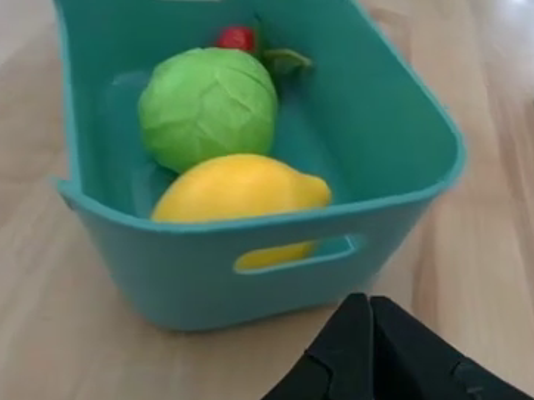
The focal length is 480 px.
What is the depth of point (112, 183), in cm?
17.0
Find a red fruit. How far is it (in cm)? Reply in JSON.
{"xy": [239, 36], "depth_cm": 20.8}
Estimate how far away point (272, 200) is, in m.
0.133
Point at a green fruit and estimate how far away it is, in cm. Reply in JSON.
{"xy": [210, 95], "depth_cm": 16.2}
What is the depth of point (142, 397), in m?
0.128
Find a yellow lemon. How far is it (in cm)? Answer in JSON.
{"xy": [242, 186], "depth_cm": 13.2}
